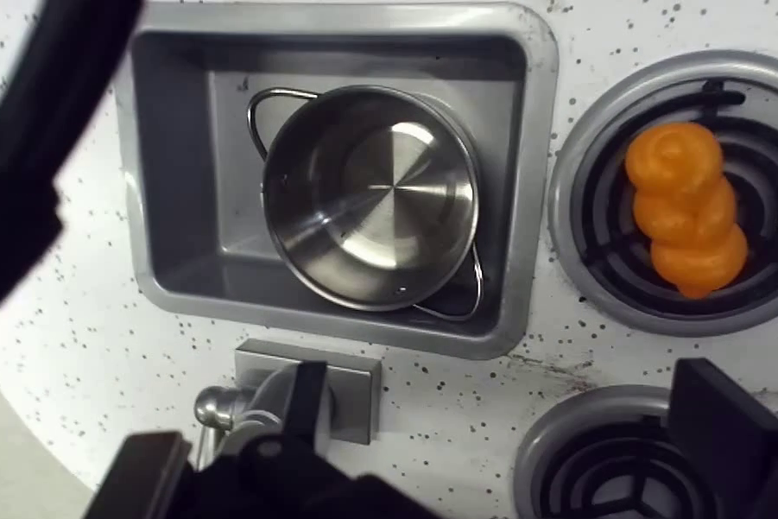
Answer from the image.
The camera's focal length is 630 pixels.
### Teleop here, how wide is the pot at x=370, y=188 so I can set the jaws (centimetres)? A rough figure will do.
The pot at x=370, y=188 is approximately 13 cm in width.

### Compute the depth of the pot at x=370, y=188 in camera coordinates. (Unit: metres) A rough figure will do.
From the viewpoint of this photo, the pot at x=370, y=188 is 0.38 m away.

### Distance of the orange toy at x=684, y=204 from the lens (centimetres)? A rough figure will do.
Looking through the camera, the orange toy at x=684, y=204 is about 26 cm away.

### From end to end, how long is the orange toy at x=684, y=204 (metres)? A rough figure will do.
The real-world length of the orange toy at x=684, y=204 comes to approximately 0.08 m.

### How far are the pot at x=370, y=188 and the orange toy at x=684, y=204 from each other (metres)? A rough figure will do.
The distance of the pot at x=370, y=188 from the orange toy at x=684, y=204 is about 0.18 m.

